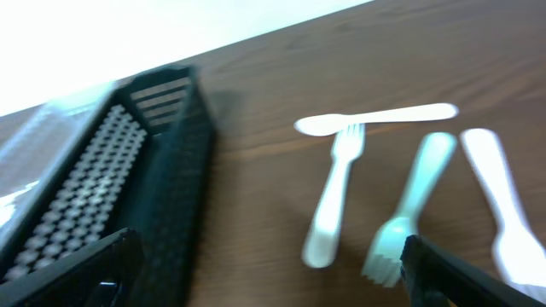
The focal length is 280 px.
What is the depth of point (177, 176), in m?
0.243
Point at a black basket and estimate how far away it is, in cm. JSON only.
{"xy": [128, 182], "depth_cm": 34.1}
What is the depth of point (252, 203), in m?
0.278
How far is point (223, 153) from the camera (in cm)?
34.4
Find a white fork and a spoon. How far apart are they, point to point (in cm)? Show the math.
White fork: at (518, 250), depth ≈ 18.6 cm
Spoon: at (321, 124), depth ≈ 32.7 cm
Gap in the image plane ≈ 14.7 cm
Depth gap = 32.7 - 18.6 = 14.1 cm
Distance = sqrt(gap in the image plane^2 + depth gap^2) = sqrt(14.7^2 + 14.1^2) = 20.4 cm
